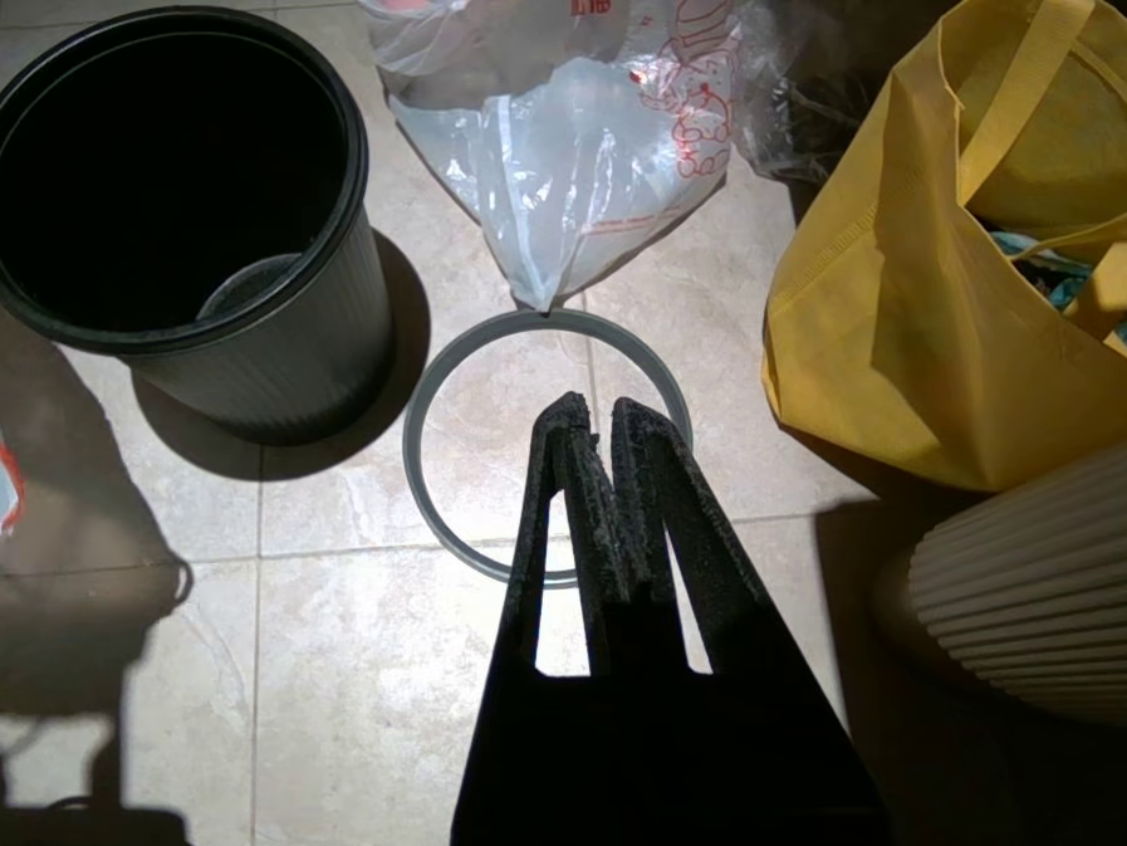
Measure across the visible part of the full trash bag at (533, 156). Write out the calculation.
Physical size ~ 29.6 cm
Endpoints: (419, 156), (729, 156)
Apparent size = 729 - 419 = 310 px
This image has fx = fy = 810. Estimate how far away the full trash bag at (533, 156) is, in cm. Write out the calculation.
Depth = focal length * physical size / apparent size = 810 * 29.6 / 310 = 77.3 cm
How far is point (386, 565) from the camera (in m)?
0.682
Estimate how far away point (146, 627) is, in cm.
67.1
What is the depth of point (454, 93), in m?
0.769
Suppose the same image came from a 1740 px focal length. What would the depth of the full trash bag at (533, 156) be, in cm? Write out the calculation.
Depth = focal length * physical size / apparent size = 1740 * 29.6 / 310 = 166.1 cm
